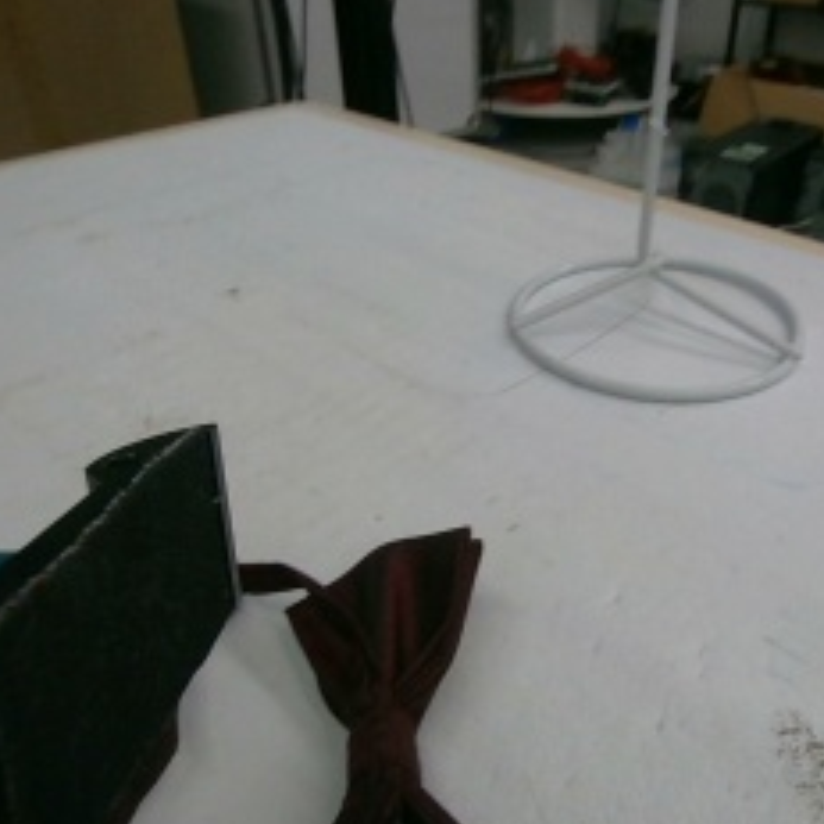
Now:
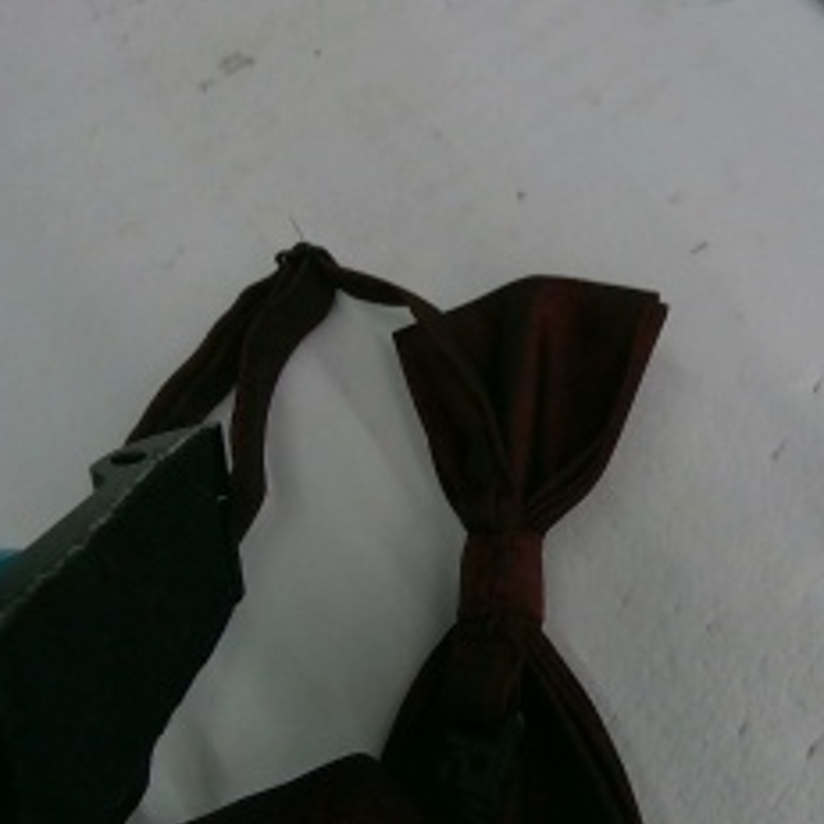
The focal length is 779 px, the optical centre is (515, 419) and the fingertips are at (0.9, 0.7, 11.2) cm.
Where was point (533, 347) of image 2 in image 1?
[389, 587]
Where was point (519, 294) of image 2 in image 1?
[374, 557]
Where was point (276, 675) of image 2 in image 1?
out of view
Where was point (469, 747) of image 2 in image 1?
out of view
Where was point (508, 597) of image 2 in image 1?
[384, 753]
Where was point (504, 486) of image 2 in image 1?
[375, 675]
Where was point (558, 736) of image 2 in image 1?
out of view
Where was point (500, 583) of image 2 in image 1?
[377, 744]
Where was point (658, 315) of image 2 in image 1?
[474, 545]
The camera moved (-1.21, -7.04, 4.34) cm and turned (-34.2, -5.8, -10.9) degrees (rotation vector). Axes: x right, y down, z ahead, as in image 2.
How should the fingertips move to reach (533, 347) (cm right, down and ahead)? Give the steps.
In image 1: (389, 587)
Lens distortion: small
Without the rotation = (389, 587) rotated by (34.2, 5.8, 10.9) degrees = (482, 86)
Parallax in y = 86 - 347 = -261 px
Pixels from centre = 86 - 419 = -333 px
Depth = (focal length * move down - pixels from centre * move ahead) / parallax = (779 * (-7.04) - (-333) * 4.34) / (-261) = (-5484.16 - (-1445.22)) / (-261) = -4038.94 / (-261) = 15.5 cm
Right of the camera = (x - centre x) * depth / focal length = (533 - 515) * 15.5 / 779 = 0.4 cm
Down from the camera = (y - centre y) * depth / focal length = (347 - 419) * 15.5 / 779 = -1.4 cm
Offset = (right, down, depth) - fingertips = (0.4, -1.4, 15.5) - (0.9, 0.7, 11.2) = (-0.5, -2.1, 4.3) cm
Is that point where the fingertips would close? no
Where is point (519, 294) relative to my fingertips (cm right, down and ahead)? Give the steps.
In image 1: (374, 557)
Lens distortion: small
Without the rotation = (374, 557) rotated by (34.2, 5.8, 10.9) degrees = (470, 49)
Parallax in y = 49 - 294 = -245 px
Pixels from centre = 49 - 419 = -370 px
Depth = (focal length * move down - pixels from centre * move ahead) / parallax = (779 * (-7.04) - (-370) * 4.34) / (-245) = (-5484.16 - (-1605.8)) / (-245) = -3878.36 / (-245) = 15.8 cm
Right of the camera = (x - centre x) * depth / focal length = (519 - 515) * 15.8 / 779 = 0.1 cm
Down from the camera = (y - centre y) * depth / focal length = (294 - 419) * 15.8 / 779 = -2.5 cm
Offset = (right, down, depth) - fingertips = (0.1, -2.5, 15.8) - (0.9, 0.7, 11.2) = (-0.8, -3.2, 4.6) cm
Is that point where the fingertips would close? no
